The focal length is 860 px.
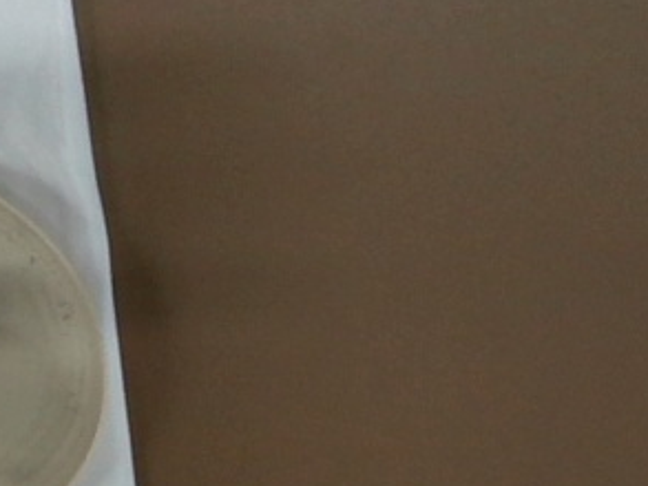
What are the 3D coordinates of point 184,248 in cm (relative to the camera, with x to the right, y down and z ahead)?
(-7.3, 0.3, 44.4)

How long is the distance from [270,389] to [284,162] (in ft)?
0.410

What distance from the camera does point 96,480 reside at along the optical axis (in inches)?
18.40

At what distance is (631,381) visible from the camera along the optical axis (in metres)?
0.485

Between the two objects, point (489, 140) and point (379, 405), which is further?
point (379, 405)

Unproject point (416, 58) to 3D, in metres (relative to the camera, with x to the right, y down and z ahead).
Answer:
(0.043, -0.089, 0.432)

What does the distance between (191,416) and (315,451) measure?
73mm

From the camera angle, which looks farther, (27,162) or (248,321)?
(248,321)

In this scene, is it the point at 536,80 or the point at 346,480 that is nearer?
the point at 536,80

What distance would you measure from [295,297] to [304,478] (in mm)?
109

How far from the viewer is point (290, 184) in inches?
17.37

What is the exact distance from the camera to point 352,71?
0.431m

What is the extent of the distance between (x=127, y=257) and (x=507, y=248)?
0.649 feet

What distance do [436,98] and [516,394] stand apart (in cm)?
16.8

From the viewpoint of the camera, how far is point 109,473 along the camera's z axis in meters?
0.467

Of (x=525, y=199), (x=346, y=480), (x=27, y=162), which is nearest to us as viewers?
(x=27, y=162)

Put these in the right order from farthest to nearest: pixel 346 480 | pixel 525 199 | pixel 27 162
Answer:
pixel 346 480, pixel 525 199, pixel 27 162

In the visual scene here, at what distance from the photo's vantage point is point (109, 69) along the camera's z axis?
0.419m

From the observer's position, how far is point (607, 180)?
0.456m

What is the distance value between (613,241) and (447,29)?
0.140 meters

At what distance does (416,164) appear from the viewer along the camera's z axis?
1.459 ft

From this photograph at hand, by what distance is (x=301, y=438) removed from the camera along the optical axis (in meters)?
0.477

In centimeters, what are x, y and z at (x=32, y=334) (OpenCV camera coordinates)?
(-15.6, 4.9, 43.9)
